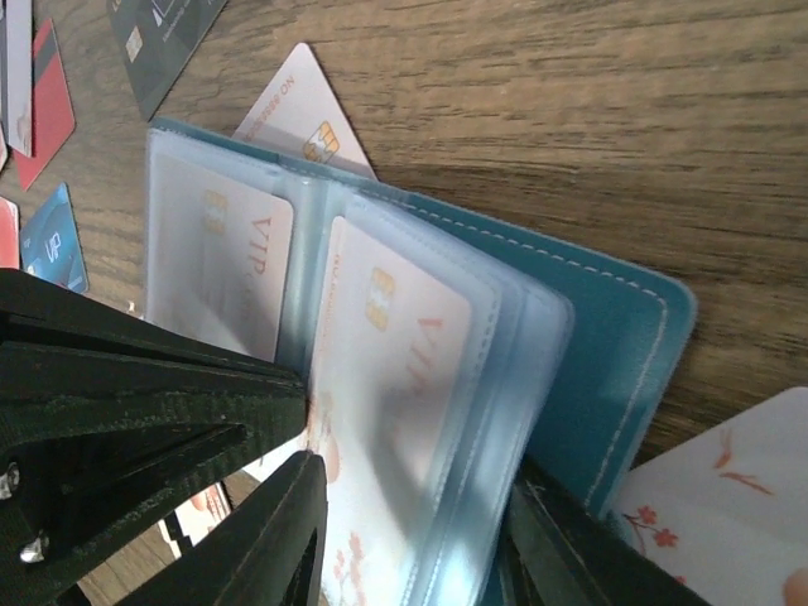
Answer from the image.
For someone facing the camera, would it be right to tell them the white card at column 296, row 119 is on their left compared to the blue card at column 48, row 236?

yes

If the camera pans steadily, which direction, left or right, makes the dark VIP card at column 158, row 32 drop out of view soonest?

right

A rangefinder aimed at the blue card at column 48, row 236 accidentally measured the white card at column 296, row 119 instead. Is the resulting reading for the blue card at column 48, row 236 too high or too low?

too low

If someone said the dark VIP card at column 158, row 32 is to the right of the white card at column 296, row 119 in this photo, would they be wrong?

yes

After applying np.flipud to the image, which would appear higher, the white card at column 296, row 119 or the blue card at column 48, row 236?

the blue card

